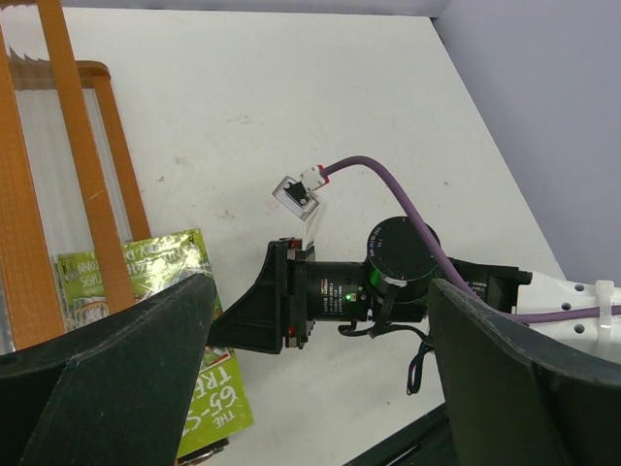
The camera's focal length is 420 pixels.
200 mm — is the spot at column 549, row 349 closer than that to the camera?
Yes.
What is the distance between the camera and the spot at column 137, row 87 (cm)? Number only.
59.4
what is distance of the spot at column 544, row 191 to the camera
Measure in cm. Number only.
82.7
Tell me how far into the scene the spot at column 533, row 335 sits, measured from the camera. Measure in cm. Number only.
9.0
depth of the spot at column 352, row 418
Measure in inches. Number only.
21.0
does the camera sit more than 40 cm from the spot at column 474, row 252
Yes.
